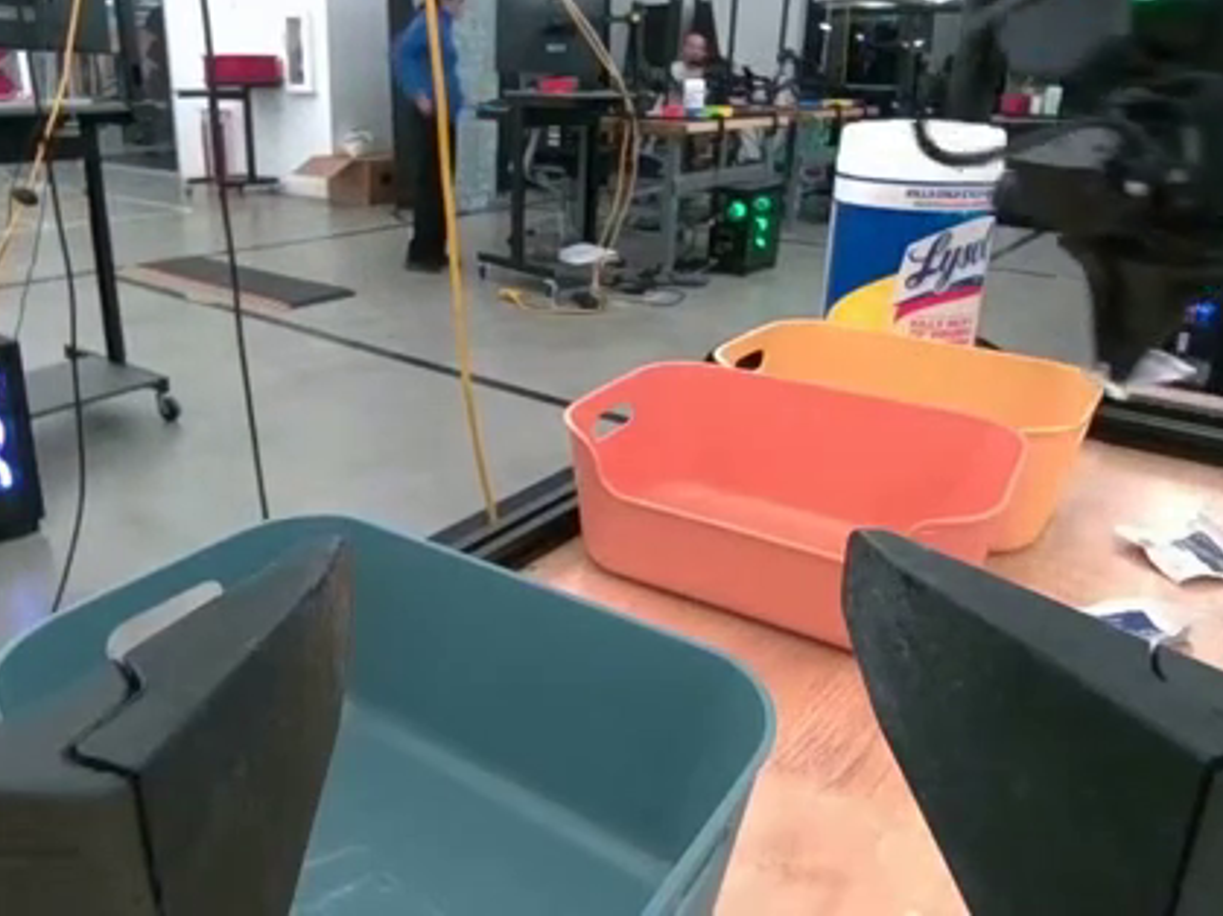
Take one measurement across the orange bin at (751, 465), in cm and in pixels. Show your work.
Real span ≈ 18.8 cm
Edge pixels: (575, 466), (988, 546)
Apparent span = √((988 - 575)² + (546 - 466)²) = 421 px
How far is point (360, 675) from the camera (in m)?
0.37
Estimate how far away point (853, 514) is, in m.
0.53
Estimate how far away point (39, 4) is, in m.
2.12
